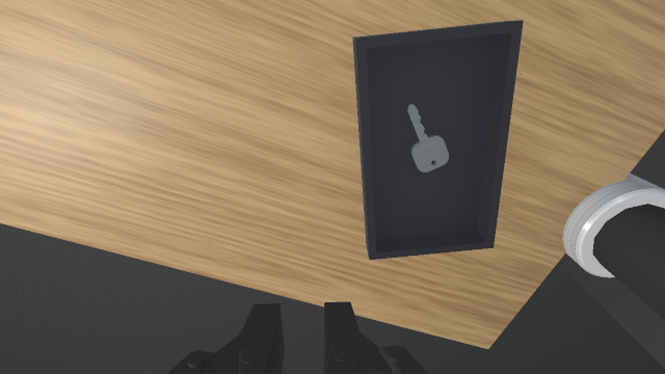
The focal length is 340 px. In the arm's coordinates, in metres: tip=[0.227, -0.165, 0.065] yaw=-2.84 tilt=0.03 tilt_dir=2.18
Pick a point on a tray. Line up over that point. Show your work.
Tray: pixel (448, 108)
Going straight down, the gripper lands at: (313, 163)
Gap right in the picture ≈ 0.102 m
Gap up in the picture ≈ 0.042 m
Picture right, in the arm's axes = (cos(yaw), sin(yaw)) = (cos(-2.84), sin(-2.84)) = (-0.955, -0.297)
Picture up, in the arm's axes = (-sin(yaw), cos(yaw)) = (0.297, -0.955)
Move = gap right · picture right + gap up · picture up = 0.102 · (-0.955, -0.297) + 0.042 · (0.297, -0.955) = (-0.085, -0.070) m
New position = tip + move = (0.227, -0.165) + (-0.085, -0.070) = (0.142, -0.235) m
Distance to move = √((-0.085)² + (-0.070)²) = 0.110 m
Already lined up (within 0.02 m)? 0.110 ≥ 0.02, so no
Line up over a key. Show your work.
Key: pixel (426, 145)
Going straight down, the gripper lands at: (313, 163)
Gap right in the picture ≈ 0.087 m
Gap up in the picture ≈ 0.015 m
Picture right, in the arm's axes = (cos(yaw), sin(yaw)) = (cos(-2.84), sin(-2.84)) = (-0.955, -0.297)
Picture up, in the arm's axes = (-sin(yaw), cos(yaw)) = (0.297, -0.955)
Move = gap right · picture right + gap up · picture up = 0.087 · (-0.955, -0.297) + 0.015 · (0.297, -0.955) = (-0.079, -0.040) m
New position = tip + move = (0.227, -0.165) + (-0.079, -0.040) = (0.148, -0.205) m
Distance to move = √((-0.079)² + (-0.040)²) = 0.089 m
Already lined up (within 0.02 m)? 0.089 ≥ 0.02, so no
